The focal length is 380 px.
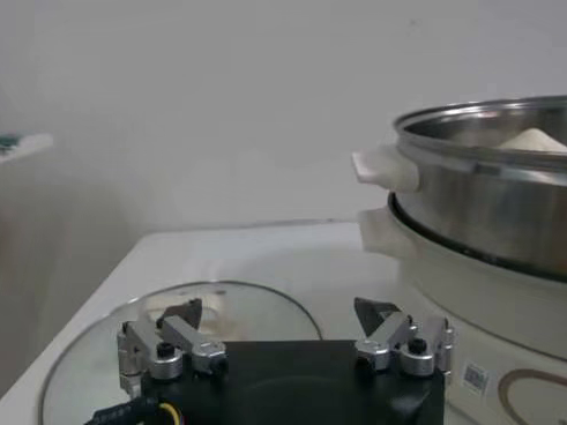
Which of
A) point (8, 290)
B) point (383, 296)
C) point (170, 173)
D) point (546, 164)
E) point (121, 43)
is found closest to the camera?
point (546, 164)

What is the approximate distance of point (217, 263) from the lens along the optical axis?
582mm

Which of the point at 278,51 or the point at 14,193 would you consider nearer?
the point at 278,51

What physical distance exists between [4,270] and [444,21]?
0.934m

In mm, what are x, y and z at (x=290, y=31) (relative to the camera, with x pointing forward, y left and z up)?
(596, -10, 282)

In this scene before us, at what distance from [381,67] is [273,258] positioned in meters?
0.348

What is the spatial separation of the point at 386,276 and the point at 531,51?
16.69 inches

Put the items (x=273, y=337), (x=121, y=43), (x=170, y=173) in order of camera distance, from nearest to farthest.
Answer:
1. (x=273, y=337)
2. (x=121, y=43)
3. (x=170, y=173)

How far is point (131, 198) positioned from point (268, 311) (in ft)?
1.269

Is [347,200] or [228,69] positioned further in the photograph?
[347,200]

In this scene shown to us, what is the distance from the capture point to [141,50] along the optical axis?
1.977 feet

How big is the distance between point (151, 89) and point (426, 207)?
51.3 centimetres

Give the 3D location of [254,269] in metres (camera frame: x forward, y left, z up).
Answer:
(0.561, 0.044, -0.085)

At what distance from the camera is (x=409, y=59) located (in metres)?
0.612

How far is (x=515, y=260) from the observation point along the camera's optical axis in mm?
234

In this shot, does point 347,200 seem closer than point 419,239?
No

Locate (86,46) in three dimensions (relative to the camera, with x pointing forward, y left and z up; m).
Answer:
(0.599, 0.323, 0.271)

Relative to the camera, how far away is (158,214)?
27.79 inches

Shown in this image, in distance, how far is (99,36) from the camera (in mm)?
595

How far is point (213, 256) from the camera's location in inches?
23.77

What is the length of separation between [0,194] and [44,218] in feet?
0.300

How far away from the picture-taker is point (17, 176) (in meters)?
0.676

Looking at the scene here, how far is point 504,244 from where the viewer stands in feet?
0.776
